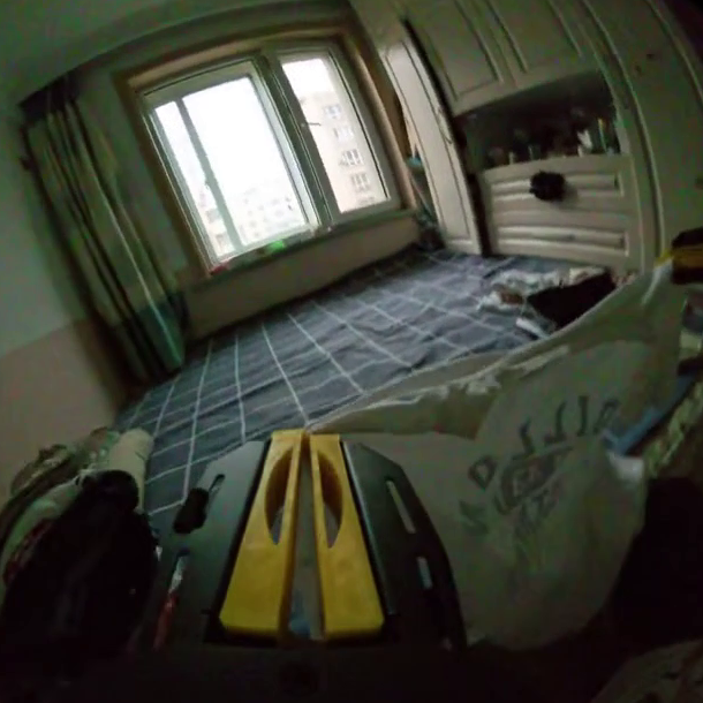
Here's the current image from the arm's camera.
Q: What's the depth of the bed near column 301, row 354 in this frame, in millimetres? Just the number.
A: 1722
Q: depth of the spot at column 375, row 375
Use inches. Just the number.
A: 51.5
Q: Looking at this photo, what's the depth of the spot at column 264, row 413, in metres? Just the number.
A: 1.248
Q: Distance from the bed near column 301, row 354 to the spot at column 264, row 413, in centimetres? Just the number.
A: 53.3
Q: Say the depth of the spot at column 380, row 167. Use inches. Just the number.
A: 117.8
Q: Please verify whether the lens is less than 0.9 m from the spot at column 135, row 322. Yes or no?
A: No
